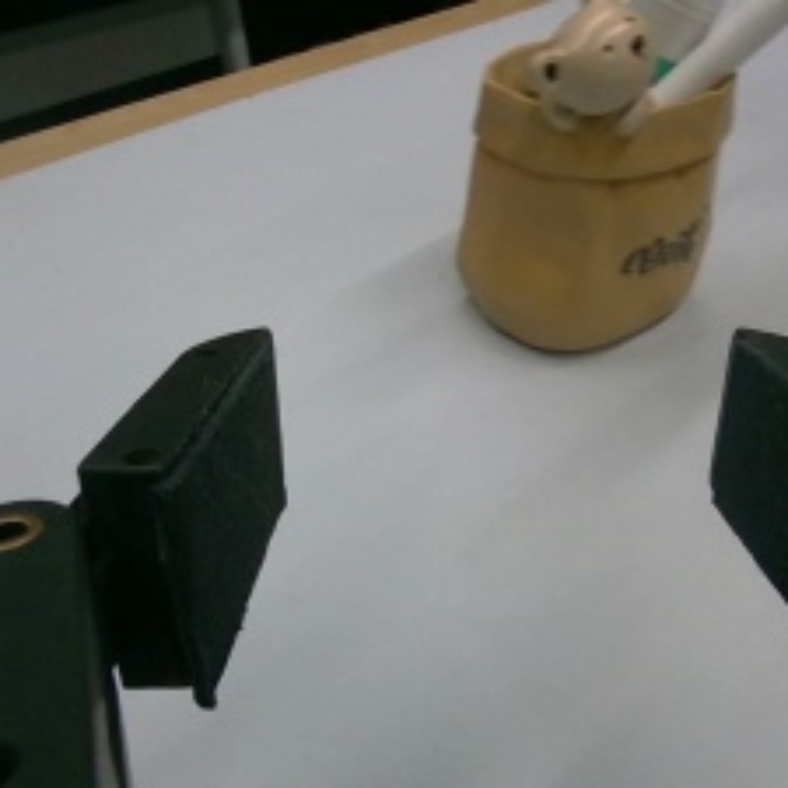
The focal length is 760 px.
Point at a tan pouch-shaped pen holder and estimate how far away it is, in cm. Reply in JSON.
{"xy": [590, 201], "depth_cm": 21.7}
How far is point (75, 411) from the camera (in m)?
0.24
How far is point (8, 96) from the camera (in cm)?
152.7
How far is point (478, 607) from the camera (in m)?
0.18
